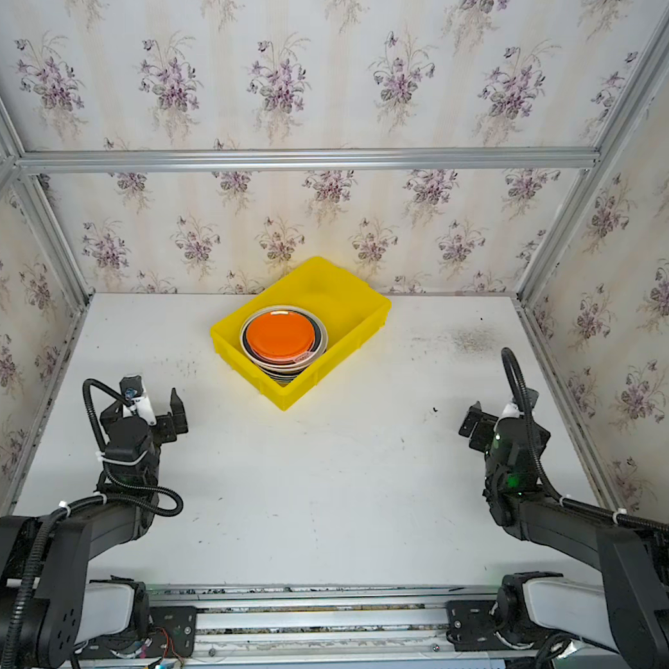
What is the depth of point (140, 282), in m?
1.244
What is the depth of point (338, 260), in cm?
123.0
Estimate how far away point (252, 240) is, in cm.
118.7
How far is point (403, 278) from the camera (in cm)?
126.9
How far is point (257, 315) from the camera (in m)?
1.084
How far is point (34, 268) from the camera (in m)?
1.067
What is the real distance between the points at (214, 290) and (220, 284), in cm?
2.3
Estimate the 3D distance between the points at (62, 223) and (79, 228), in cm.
4.0
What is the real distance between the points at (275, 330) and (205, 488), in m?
0.387
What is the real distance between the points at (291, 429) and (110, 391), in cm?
40.6
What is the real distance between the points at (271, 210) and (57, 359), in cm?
63.8
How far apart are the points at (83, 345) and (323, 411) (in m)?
0.598
